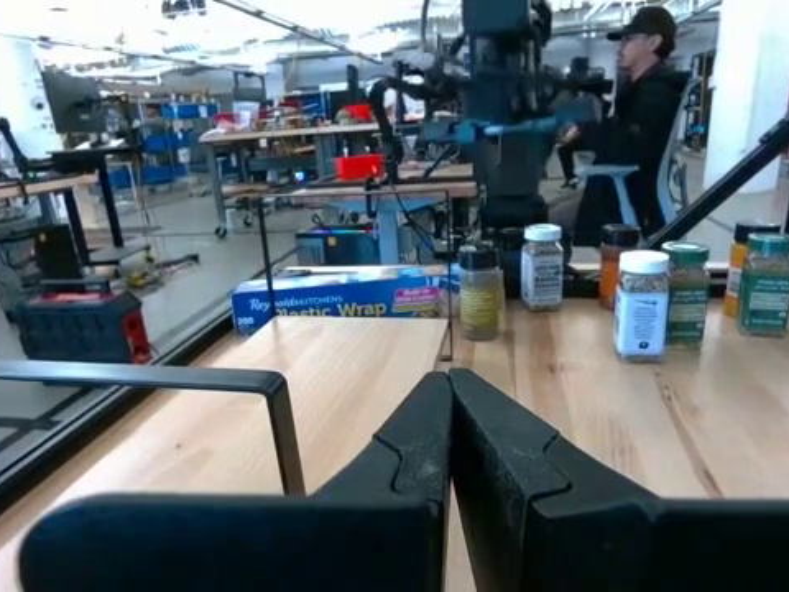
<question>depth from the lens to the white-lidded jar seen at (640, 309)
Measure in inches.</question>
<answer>approx. 20.5 inches</answer>
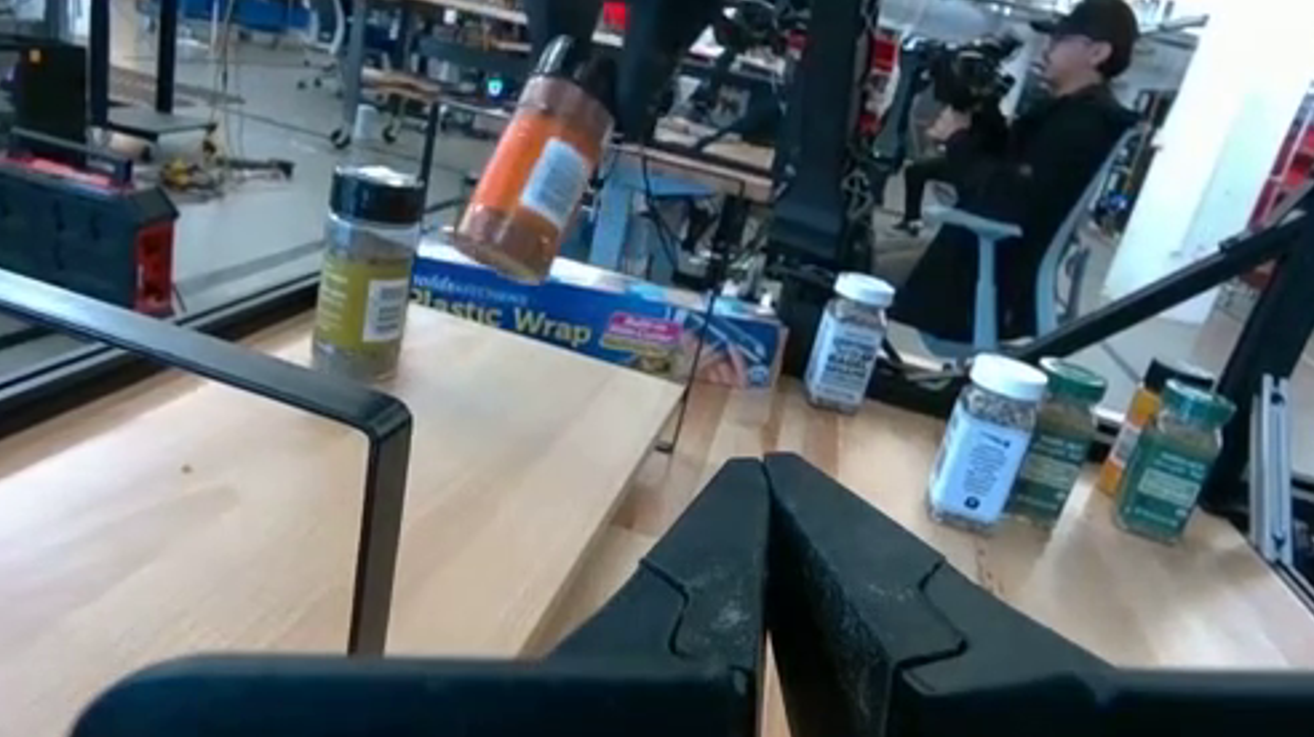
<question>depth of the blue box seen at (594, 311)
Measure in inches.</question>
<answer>approx. 26.5 inches</answer>
